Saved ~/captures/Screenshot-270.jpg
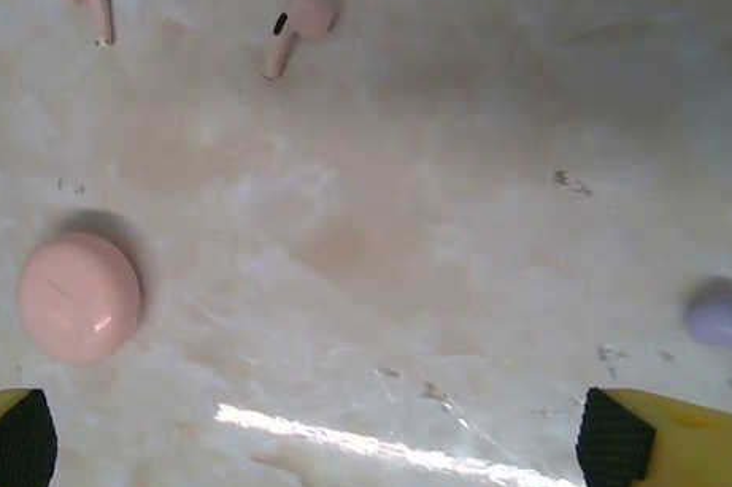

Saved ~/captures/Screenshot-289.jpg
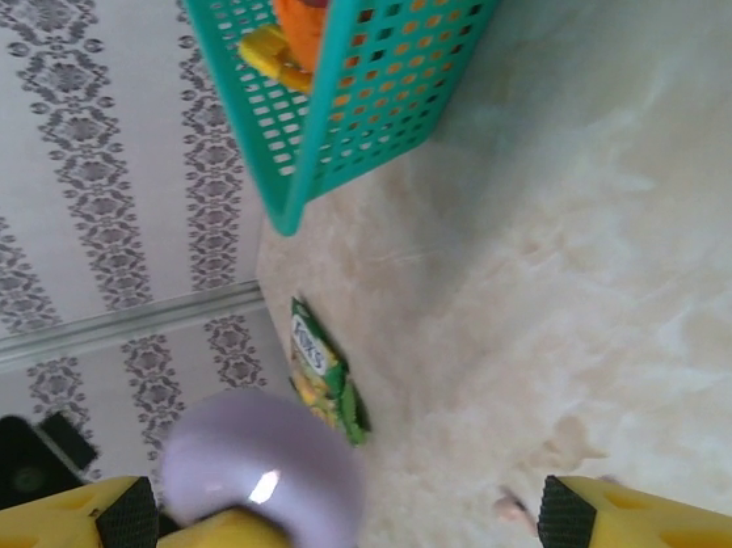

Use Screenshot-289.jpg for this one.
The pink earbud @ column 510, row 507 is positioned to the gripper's right.
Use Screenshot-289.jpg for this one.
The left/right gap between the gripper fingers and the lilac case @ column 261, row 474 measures 0.7 in to the left.
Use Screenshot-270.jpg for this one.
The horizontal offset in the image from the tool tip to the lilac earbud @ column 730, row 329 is 4.5 in to the right.
